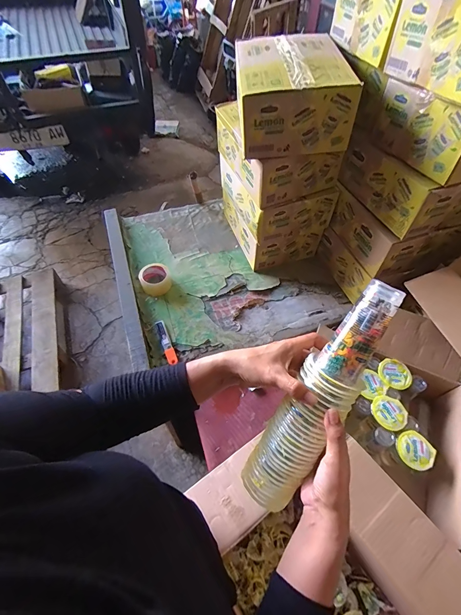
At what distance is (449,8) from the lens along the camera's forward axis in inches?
18.57

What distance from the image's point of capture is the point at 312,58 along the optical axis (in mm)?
647

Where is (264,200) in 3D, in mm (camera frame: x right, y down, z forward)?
(89, -280, 772)

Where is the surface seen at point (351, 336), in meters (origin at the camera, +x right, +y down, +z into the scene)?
(0.136, 0.033, 0.333)

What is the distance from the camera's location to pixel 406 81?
58.2 cm

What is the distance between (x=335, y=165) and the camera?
2.523 feet

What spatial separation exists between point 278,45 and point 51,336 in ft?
4.86

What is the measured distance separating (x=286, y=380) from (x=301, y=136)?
561mm

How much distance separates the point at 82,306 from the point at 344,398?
1723 millimetres

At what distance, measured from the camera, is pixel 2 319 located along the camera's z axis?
1.60 metres

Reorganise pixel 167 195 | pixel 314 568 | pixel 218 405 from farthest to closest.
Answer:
pixel 167 195, pixel 218 405, pixel 314 568

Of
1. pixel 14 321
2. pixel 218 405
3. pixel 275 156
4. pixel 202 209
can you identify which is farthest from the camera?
pixel 14 321

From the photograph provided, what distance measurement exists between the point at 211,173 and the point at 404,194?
223.8 cm

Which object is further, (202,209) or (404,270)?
(202,209)

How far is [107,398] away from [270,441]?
222 mm

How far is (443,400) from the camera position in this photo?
2.442ft

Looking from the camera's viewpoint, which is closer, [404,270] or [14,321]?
[404,270]

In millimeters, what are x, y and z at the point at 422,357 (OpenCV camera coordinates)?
(463, 122, 714)

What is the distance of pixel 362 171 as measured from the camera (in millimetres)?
764

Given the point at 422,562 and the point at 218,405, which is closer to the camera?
the point at 422,562

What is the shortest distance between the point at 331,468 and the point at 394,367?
1.588 ft

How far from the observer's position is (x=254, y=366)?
370 millimetres

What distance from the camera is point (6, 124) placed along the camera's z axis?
61.39 inches
